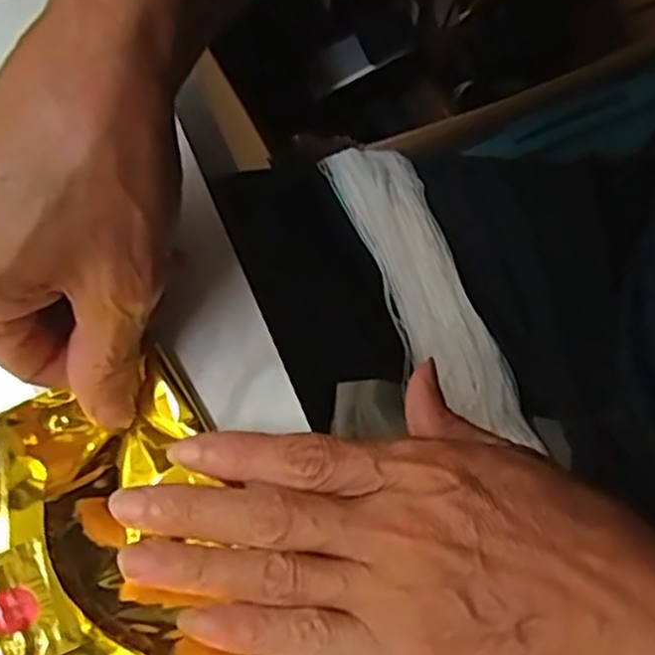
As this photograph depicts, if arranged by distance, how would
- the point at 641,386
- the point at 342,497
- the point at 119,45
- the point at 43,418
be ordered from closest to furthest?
the point at 119,45 < the point at 342,497 < the point at 43,418 < the point at 641,386

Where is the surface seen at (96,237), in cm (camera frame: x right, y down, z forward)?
(-6.8, -2.6, 23.6)

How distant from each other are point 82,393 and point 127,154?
8.9cm

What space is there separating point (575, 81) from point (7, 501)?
598mm

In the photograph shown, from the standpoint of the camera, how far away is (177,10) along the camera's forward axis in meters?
0.239

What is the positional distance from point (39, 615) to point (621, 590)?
0.192 metres

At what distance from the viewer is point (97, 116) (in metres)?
0.227

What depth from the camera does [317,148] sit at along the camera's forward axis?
65.7cm

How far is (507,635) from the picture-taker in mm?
225

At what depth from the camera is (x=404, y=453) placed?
256 mm

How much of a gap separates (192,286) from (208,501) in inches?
3.54

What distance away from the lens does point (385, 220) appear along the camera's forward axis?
1.630 feet

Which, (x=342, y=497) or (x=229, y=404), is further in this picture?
(x=229, y=404)

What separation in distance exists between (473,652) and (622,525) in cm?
6.5

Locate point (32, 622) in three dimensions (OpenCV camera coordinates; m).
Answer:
(-0.098, 0.100, 0.254)

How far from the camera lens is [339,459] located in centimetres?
25.8

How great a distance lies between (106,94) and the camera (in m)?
0.227

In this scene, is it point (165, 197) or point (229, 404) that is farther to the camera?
point (229, 404)

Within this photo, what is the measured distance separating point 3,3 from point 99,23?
6.82 inches

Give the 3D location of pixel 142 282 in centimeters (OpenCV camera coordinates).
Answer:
(-5.7, -1.3, 24.7)

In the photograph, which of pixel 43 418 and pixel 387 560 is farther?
pixel 43 418

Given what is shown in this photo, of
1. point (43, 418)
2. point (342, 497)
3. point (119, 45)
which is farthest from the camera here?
point (43, 418)

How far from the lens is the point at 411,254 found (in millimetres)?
492
